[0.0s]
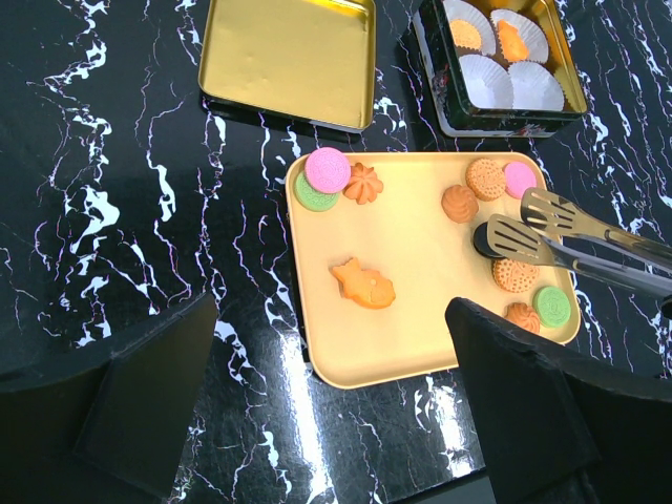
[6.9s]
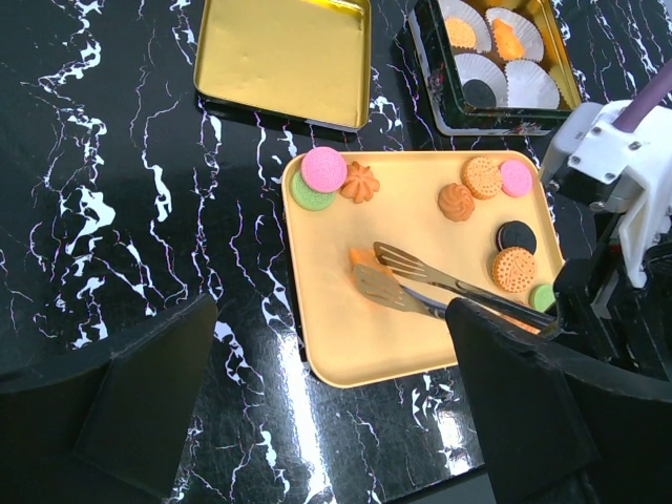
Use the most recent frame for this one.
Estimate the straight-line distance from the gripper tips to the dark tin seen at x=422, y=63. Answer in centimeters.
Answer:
approximately 41.1 cm
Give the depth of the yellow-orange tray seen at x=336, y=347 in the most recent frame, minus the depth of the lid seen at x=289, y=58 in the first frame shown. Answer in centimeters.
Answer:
-5.9 cm
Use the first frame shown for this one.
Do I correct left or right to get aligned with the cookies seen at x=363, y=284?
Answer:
right
